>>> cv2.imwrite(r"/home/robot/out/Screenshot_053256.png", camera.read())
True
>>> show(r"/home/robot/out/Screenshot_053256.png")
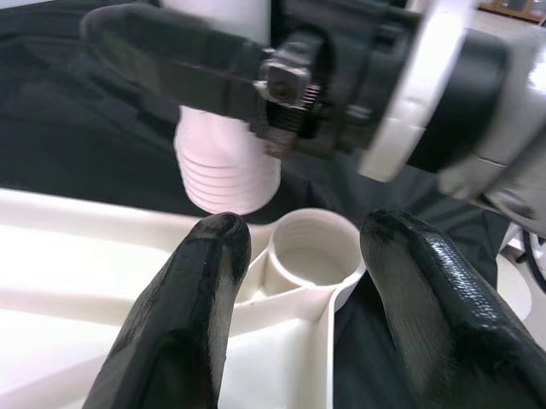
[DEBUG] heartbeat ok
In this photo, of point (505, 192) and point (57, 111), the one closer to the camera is point (505, 192).
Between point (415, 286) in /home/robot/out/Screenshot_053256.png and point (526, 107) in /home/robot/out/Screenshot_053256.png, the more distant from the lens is point (526, 107) in /home/robot/out/Screenshot_053256.png.
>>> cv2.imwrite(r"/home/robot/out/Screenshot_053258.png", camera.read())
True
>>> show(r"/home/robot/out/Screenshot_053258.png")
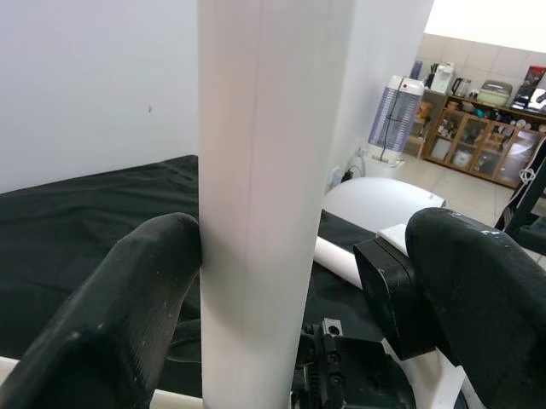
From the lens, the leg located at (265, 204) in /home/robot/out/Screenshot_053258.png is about 8 centimeters away.
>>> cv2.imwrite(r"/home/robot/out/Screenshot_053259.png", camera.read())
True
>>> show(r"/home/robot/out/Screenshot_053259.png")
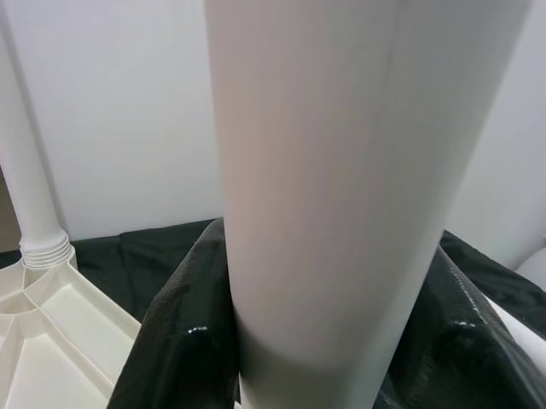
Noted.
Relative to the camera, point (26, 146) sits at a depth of 41 centimeters.
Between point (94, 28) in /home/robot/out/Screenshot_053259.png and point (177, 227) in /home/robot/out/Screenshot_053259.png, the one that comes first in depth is point (94, 28) in /home/robot/out/Screenshot_053259.png.
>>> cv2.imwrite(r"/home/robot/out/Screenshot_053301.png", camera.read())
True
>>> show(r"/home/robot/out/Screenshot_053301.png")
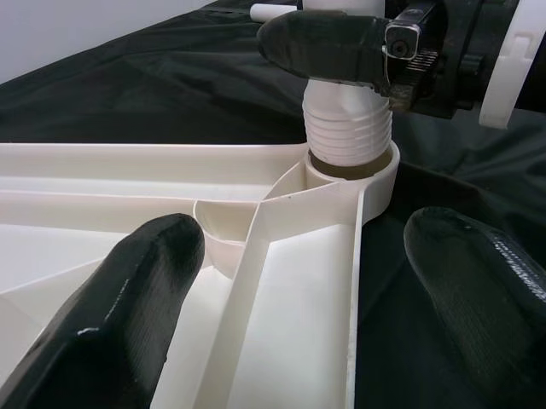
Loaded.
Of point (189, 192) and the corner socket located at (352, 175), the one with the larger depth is point (189, 192).
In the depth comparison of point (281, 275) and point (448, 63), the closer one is point (448, 63).
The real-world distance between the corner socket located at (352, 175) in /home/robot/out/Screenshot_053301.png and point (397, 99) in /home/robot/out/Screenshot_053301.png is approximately 7 centimeters.
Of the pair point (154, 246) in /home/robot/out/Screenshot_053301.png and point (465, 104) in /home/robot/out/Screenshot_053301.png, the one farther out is point (465, 104) in /home/robot/out/Screenshot_053301.png.
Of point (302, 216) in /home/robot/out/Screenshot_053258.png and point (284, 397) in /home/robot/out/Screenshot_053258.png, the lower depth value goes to point (302, 216) in /home/robot/out/Screenshot_053258.png.
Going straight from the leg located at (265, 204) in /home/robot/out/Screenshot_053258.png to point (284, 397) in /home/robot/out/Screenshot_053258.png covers 8 centimeters.
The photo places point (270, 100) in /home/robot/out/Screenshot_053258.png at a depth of 7 centimeters.
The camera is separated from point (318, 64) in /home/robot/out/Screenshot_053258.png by 7 centimeters.
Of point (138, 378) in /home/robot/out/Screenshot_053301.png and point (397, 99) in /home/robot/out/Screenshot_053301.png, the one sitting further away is point (397, 99) in /home/robot/out/Screenshot_053301.png.
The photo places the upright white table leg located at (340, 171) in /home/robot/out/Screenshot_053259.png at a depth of 5 centimeters.
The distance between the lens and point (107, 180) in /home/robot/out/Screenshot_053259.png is 54 centimeters.
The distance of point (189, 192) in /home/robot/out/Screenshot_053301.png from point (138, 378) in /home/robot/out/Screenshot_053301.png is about 21 centimeters.
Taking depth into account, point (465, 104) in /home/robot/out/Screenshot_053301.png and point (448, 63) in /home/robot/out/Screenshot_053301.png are 2 centimeters apart.
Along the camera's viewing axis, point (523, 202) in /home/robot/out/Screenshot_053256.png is 10 centimeters out.
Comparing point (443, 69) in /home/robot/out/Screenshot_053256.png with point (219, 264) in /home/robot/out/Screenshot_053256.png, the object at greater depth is point (443, 69) in /home/robot/out/Screenshot_053256.png.
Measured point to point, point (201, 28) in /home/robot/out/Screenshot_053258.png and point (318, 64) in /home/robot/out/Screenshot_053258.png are 3 centimeters apart.
